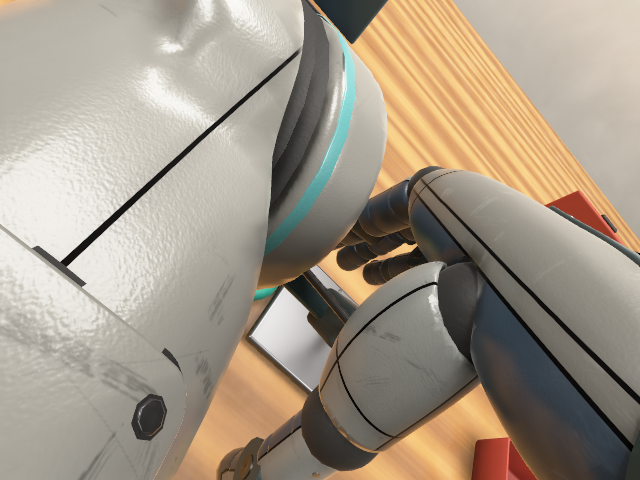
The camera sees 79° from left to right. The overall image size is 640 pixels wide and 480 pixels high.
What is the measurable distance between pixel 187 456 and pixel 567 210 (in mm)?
593

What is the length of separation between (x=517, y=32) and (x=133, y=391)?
205.4 centimetres

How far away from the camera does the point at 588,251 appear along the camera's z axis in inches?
2.68

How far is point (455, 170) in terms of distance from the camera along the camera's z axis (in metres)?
0.117

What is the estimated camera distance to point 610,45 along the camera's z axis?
1575mm

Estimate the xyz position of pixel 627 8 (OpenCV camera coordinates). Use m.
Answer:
(1.172, -0.882, 1.491)

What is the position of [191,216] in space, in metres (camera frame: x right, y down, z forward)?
(-0.017, -0.003, 0.053)

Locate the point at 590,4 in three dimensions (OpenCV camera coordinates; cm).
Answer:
(105.5, -91.8, 152.6)

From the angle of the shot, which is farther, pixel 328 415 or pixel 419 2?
pixel 419 2

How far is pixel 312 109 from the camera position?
3.17 inches

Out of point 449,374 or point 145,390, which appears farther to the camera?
point 449,374

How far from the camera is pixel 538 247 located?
0.072 meters

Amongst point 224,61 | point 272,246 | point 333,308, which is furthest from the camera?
point 333,308

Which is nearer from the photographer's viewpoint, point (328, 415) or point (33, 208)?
point (33, 208)

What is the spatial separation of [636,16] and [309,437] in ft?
6.750

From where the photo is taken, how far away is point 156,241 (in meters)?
0.047

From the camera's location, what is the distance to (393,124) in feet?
2.074

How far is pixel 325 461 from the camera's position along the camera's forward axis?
96mm

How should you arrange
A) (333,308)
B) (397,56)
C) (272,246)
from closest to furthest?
(272,246)
(333,308)
(397,56)

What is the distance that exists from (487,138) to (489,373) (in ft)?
3.059

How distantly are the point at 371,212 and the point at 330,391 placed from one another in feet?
0.258

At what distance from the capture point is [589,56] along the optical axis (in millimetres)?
1622
